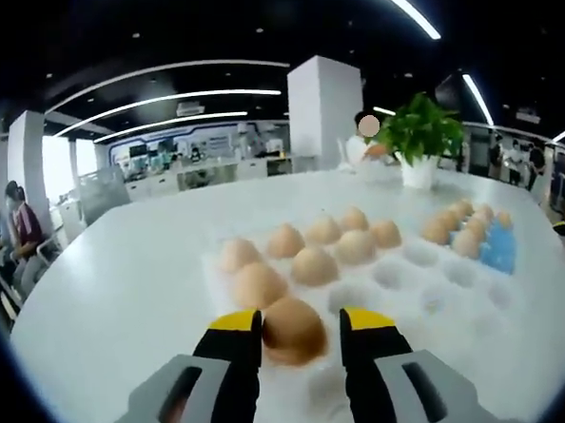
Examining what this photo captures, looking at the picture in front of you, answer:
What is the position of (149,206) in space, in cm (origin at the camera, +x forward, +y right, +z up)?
(62.9, -49.0, 2.0)

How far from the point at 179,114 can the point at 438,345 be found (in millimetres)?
5841

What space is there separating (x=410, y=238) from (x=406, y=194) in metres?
0.412

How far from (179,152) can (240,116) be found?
193.3cm

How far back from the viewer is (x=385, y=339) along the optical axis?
2.48 inches

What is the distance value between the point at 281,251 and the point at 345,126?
11.646 ft

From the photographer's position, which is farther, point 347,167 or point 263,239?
point 347,167

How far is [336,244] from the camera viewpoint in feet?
0.654

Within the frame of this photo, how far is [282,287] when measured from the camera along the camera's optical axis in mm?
144

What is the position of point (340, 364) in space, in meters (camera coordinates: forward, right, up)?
(0.086, 0.031, -0.086)

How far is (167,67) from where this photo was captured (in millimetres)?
2360

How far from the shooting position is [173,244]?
0.322 metres

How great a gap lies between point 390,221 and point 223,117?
5690 millimetres

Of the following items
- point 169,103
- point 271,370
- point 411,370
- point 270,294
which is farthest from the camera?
point 169,103

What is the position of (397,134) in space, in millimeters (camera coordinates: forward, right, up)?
(583, 392, 272)

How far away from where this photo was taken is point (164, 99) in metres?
3.599

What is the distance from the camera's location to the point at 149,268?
0.247 m

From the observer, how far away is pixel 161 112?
417.1 centimetres

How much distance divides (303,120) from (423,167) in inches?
125.68

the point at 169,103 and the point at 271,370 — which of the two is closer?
the point at 271,370

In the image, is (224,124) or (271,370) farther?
(224,124)

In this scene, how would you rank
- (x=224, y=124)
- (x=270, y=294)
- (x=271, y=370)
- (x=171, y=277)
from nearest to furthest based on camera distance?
(x=271, y=370), (x=270, y=294), (x=171, y=277), (x=224, y=124)

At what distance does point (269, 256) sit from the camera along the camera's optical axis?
0.655 ft
